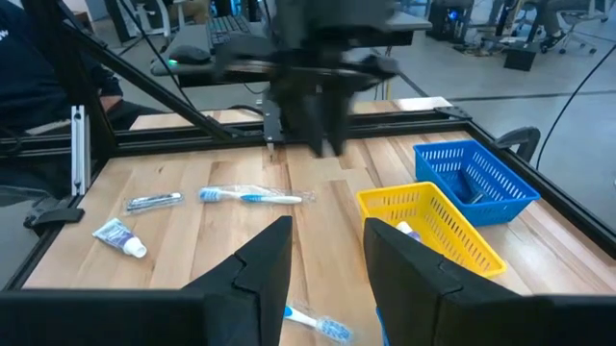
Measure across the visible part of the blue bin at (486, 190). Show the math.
Physical size: about 16.3 cm
Edge pixels: (427, 144), (515, 215)
Size in pixels = sqrt((515 - 427)^2 + (215 - 144)^2) = 113 px
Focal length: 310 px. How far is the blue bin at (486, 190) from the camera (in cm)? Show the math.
Depth = focal length * physical size / size in pixels = 310 * 16.3 / 113 = 44.7 cm
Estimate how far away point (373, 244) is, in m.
0.094
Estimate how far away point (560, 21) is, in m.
3.730
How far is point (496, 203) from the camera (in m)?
0.392
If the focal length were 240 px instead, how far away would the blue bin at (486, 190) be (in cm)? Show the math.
Depth = focal length * physical size / size in pixels = 240 * 16.3 / 113 = 34.6 cm
